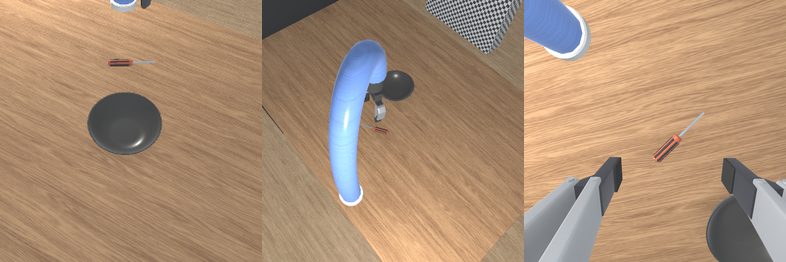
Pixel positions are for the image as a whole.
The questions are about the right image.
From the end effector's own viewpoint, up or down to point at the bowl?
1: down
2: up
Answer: 1
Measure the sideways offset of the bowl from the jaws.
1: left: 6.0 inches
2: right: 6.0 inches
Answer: 2
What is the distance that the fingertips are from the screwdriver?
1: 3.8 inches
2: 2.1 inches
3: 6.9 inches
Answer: 3
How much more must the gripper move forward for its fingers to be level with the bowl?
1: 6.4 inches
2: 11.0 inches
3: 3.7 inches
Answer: 1
